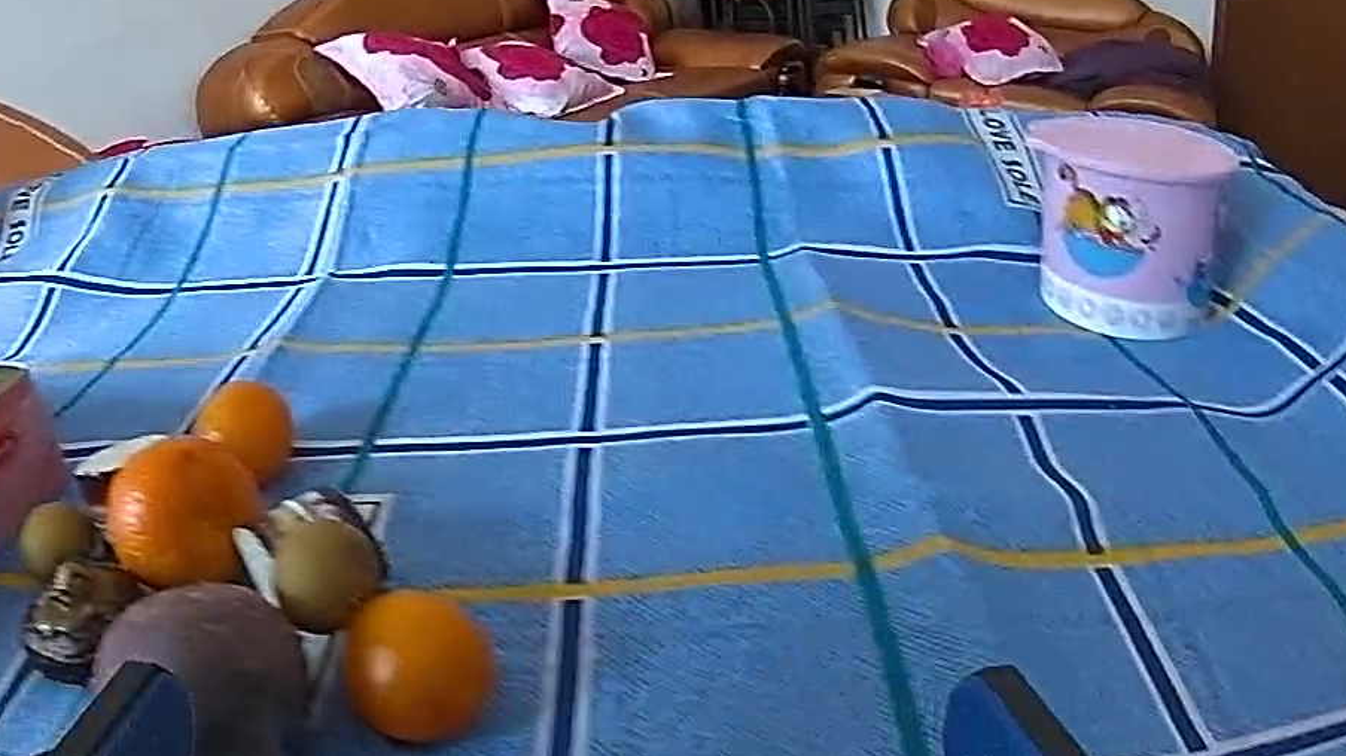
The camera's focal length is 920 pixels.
If you stood behind the camera looking the way it points, which hand would be on the side of the orange at x=417, y=664: left or right?
a. left
b. right
a.

If only the left half of the picture were blacked out, would the orange at x=417, y=664 be mostly blacked out too?
a. yes
b. no
a.

